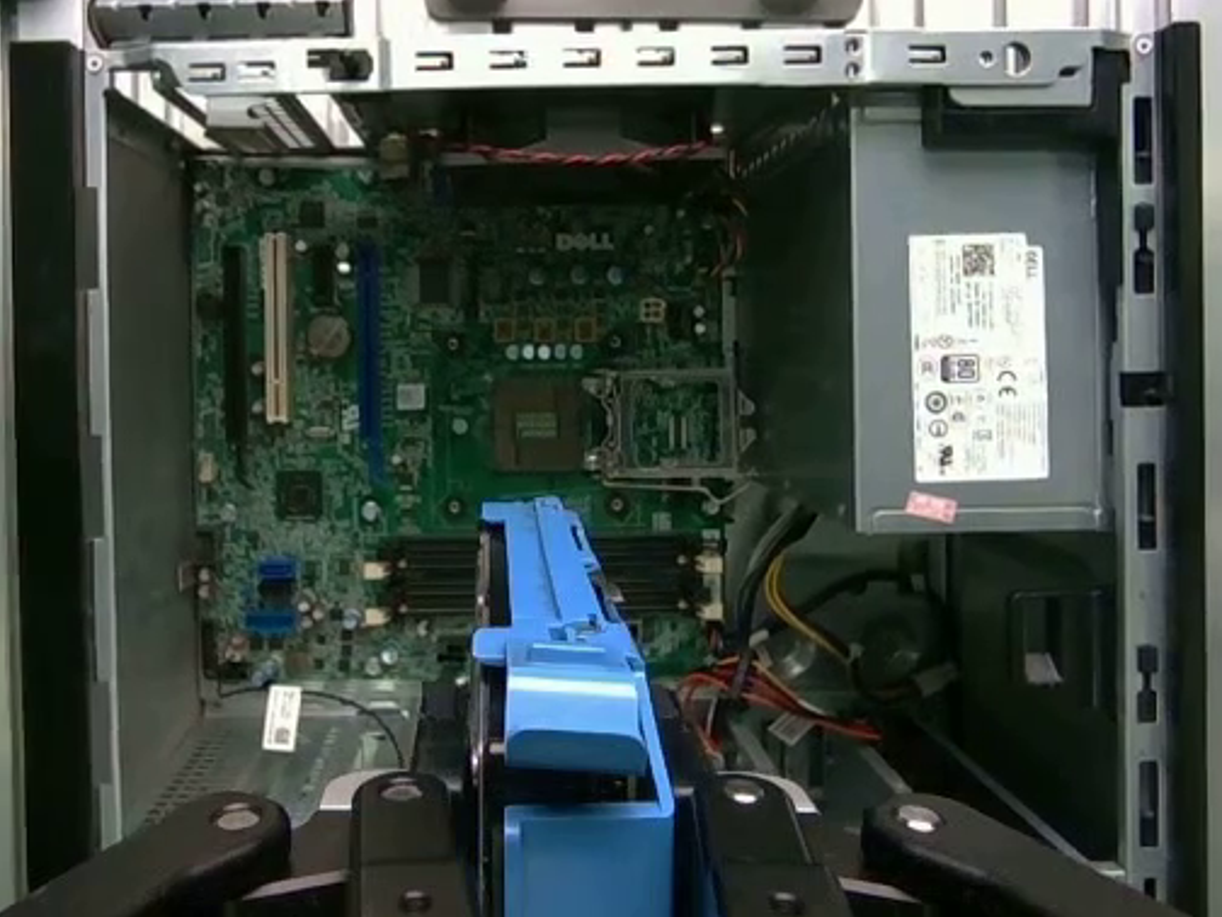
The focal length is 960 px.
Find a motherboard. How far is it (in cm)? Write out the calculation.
Pixel: (415, 355)
Edge pixels: (197, 421), (742, 413)
Size in the image = sqrt((742 - 197)^2 + (421 - 413)^2) = 545 px
Real size ≈ 24.7 cm
Distance = focal length * real size / size in the image = 960 * 24.7 / 545 = 43.5 cm
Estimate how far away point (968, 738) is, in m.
0.428
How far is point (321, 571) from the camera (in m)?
0.443
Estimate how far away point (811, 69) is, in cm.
28.5
